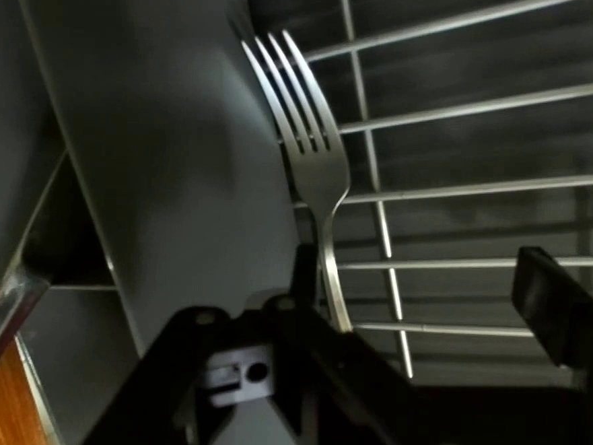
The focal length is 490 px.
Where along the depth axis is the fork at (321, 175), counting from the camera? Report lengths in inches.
Estimated at 8.6 inches.
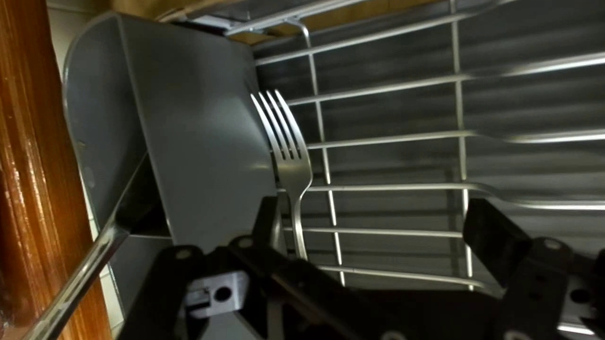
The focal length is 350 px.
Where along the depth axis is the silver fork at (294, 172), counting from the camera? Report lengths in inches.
Estimated at 9.9 inches.
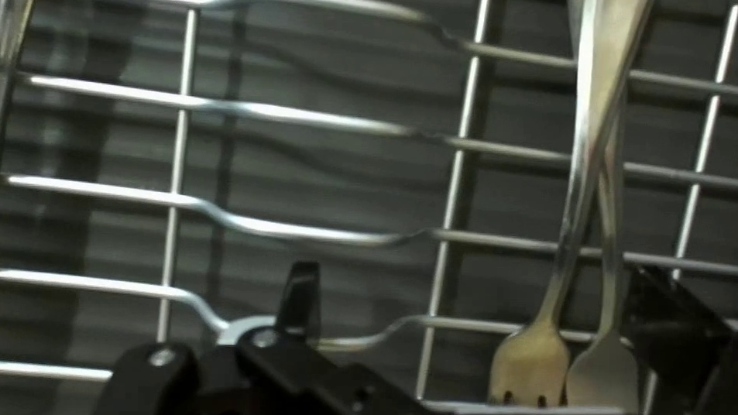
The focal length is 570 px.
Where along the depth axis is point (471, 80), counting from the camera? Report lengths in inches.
Estimated at 8.1 inches.
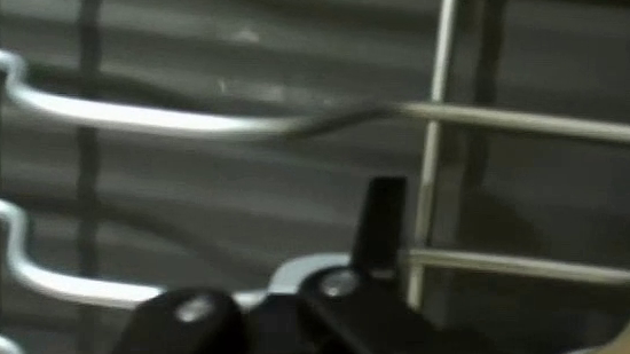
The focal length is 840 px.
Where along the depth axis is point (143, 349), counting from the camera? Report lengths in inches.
Estimated at 4.3 inches.
